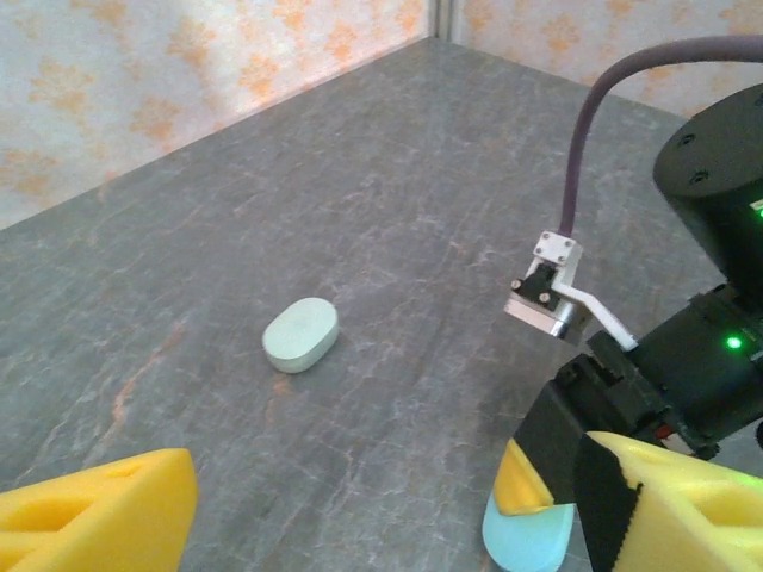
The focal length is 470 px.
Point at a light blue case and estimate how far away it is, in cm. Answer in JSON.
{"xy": [525, 542], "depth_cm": 23.7}
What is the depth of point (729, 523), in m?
0.070
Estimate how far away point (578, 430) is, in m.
0.218
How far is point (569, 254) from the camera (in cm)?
25.3
